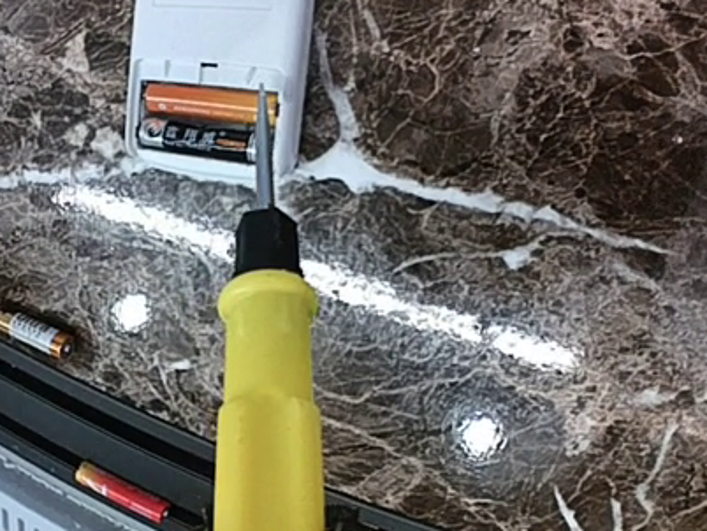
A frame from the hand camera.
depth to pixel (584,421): 18 cm.
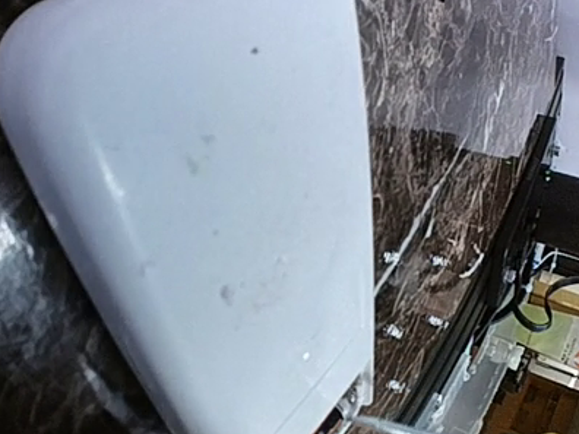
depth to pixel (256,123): 6 cm.
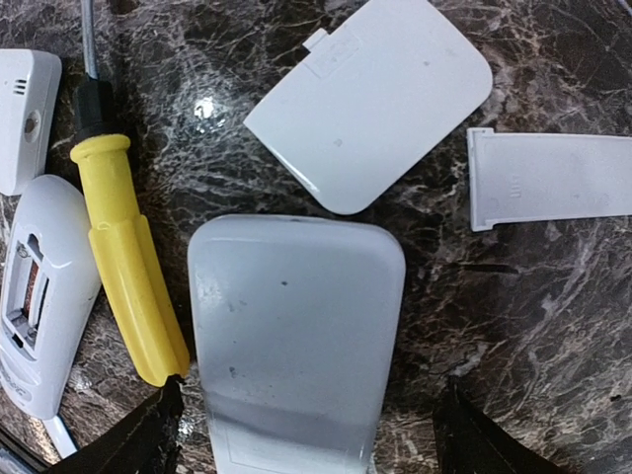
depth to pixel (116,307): 9 cm.
